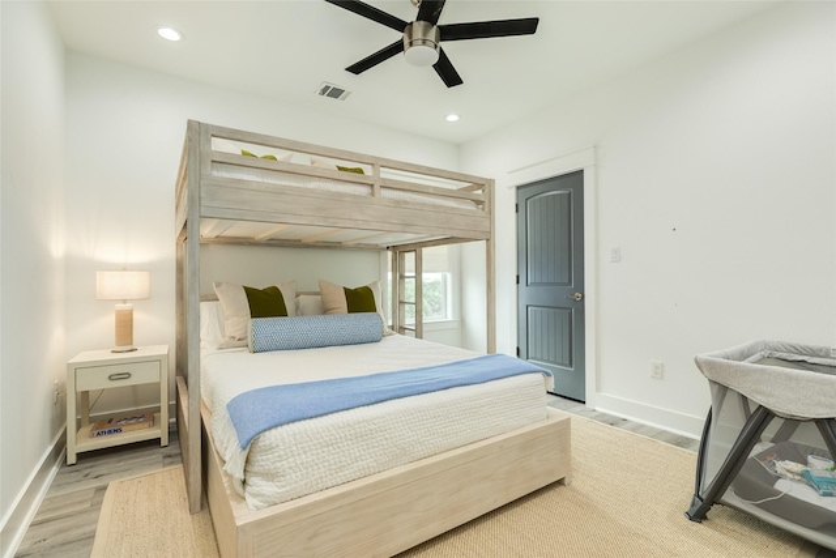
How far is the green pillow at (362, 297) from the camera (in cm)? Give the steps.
Endpoints: (345, 299), (375, 300)
Real size ≈ 24.4 cm
Apparent size = √((375 - 345)² + (300 - 299)²) = 30 px
Focal length ≈ 390 px
Distance from the camera = focal length × real size / apparent size = 390 × 24.4 / 30 = 317.2 cm
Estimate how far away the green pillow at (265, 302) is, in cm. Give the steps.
Endpoints: (243, 287), (287, 315)
Real size ≈ 37.0 cm
Apparent size = √((287 - 243)² + (315 - 287)²) = 52 px
Distance from the camera = focal length × real size / apparent size = 390 × 37.0 / 52 = 277.5 cm
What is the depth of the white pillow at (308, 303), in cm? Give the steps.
Endpoints: (297, 305), (322, 305)
Real size ≈ 20.5 cm
Apparent size = 322 - 297 = 25 px
Distance from the camera = focal length × real size / apparent size = 390 × 20.5 / 25 = 319.8 cm
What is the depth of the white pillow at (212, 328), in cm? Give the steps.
Endpoints: (211, 300), (211, 350)
Real size ≈ 35.1 cm
Apparent size = 350 - 300 = 50 px
Distance from the camera = focal length × real size / apparent size = 390 × 35.1 / 50 = 273.8 cm
